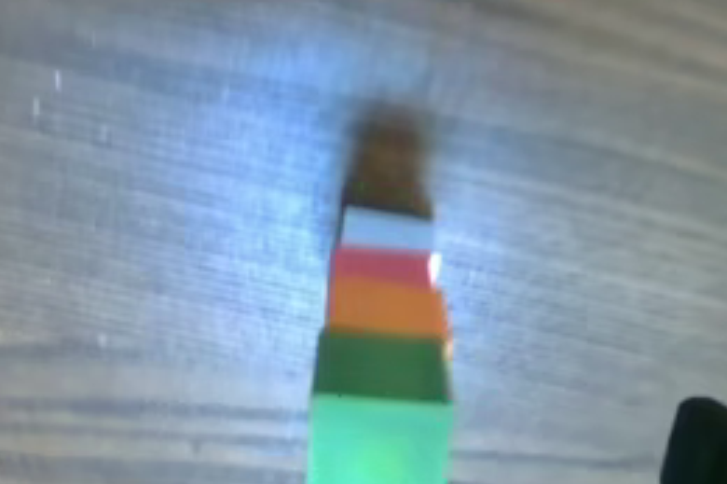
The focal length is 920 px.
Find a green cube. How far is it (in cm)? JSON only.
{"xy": [384, 415], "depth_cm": 16.1}
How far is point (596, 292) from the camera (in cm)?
26.4
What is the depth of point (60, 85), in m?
0.255
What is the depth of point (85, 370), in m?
0.279
